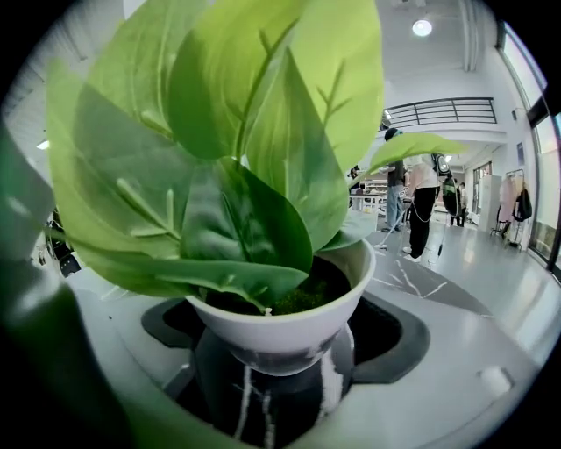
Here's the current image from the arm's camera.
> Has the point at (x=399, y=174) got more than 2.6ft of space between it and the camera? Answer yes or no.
yes
